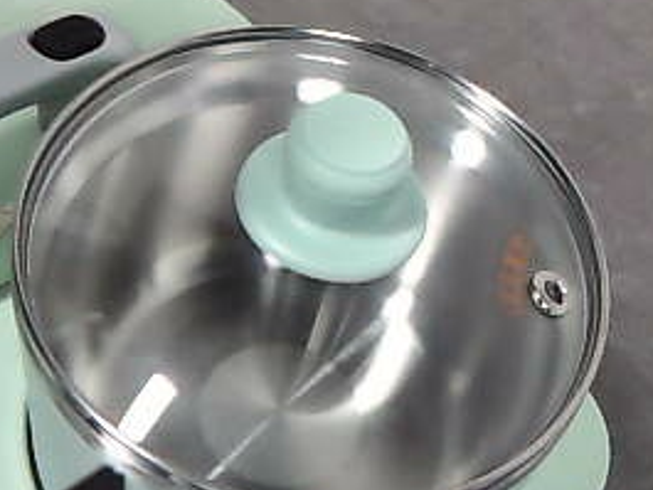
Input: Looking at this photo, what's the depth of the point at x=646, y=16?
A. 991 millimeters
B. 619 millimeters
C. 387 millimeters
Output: B. 619 millimeters
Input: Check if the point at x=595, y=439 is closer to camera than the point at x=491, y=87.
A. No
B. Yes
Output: B. Yes
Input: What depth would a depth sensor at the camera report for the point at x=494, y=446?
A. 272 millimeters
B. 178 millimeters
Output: A. 272 millimeters
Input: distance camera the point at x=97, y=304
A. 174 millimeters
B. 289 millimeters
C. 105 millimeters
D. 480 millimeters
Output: B. 289 millimeters
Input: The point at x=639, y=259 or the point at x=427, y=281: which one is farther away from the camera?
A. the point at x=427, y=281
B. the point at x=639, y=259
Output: B. the point at x=639, y=259
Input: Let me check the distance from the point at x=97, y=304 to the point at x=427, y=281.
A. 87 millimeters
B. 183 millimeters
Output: A. 87 millimeters
